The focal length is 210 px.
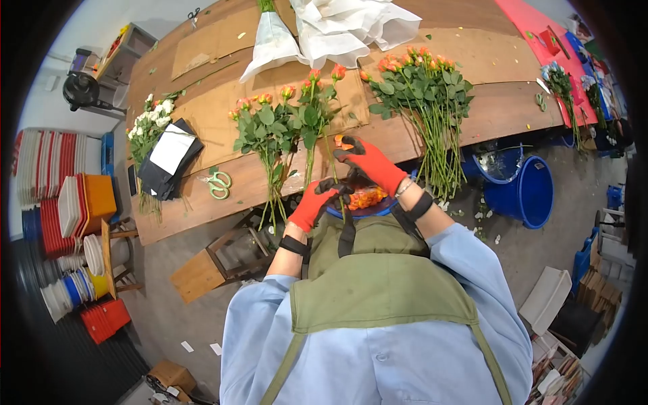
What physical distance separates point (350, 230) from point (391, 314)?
0.774 feet

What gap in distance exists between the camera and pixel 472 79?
533 millimetres

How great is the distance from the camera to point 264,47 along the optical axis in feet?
1.638

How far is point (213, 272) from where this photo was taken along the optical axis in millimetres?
797

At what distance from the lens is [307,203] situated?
456 millimetres

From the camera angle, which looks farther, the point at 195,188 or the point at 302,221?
the point at 195,188

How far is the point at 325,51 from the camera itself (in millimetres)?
477

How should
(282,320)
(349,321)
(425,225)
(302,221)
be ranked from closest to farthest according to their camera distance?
1. (349,321)
2. (282,320)
3. (425,225)
4. (302,221)

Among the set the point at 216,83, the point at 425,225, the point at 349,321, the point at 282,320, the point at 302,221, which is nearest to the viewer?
the point at 349,321

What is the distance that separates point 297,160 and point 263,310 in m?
0.451

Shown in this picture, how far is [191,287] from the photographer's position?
2.695 ft

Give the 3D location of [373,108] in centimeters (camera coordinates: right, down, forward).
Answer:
(15.1, -31.2, 59.4)

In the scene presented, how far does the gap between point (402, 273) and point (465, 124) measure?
61.1 cm

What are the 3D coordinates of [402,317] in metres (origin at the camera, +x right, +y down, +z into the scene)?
(0.097, 0.141, 0.222)

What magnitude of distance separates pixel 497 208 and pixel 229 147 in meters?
1.762

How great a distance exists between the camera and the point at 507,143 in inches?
32.19

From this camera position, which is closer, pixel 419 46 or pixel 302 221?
pixel 302 221

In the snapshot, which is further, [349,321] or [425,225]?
[425,225]

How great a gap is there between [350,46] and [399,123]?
0.945 feet

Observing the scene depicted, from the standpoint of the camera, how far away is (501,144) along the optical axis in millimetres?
858

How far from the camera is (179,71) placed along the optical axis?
0.631 metres

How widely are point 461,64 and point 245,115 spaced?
2.722 ft

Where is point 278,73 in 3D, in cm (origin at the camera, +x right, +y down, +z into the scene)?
(-16.7, -46.7, 60.7)
